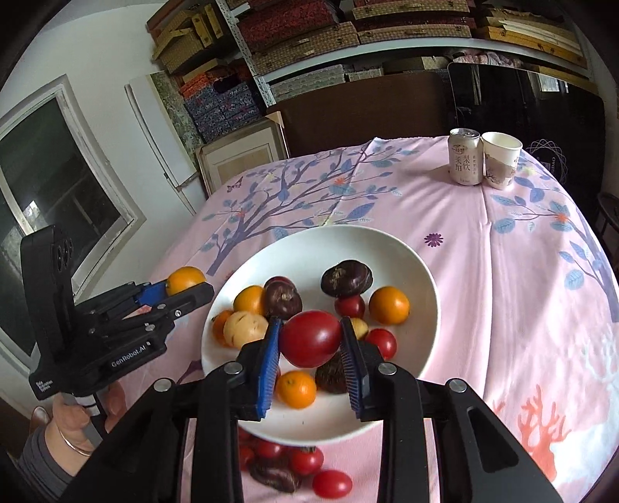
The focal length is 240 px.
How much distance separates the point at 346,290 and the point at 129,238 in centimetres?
135.3

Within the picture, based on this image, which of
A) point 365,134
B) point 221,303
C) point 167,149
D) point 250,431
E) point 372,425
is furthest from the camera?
point 167,149

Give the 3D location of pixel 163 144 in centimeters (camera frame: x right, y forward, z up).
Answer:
(-92.9, 114.9, 75.3)

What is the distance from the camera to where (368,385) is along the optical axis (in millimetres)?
74

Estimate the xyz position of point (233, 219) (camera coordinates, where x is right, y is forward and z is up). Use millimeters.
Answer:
(-176, 512, 101)

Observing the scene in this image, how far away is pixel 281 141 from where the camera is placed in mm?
1119

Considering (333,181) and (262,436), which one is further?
(333,181)

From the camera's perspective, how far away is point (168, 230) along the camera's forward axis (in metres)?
1.28

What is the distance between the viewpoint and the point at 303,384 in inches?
6.99

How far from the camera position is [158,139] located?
110.8cm

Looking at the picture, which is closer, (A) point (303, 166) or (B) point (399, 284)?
(B) point (399, 284)

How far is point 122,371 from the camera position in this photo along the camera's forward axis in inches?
3.78

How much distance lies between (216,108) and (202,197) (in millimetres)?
630

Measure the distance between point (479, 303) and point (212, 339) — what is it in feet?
0.99

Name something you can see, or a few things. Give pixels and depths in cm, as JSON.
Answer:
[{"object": "pink tabletop", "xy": [503, 271], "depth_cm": 21.0}, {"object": "paper cup", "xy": [501, 159], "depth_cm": 25.6}, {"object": "large red tomato", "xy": [310, 337], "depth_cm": 11.0}]

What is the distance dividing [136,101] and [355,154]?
1400 mm

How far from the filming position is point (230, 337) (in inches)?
7.61

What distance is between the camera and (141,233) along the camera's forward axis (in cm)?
111.3
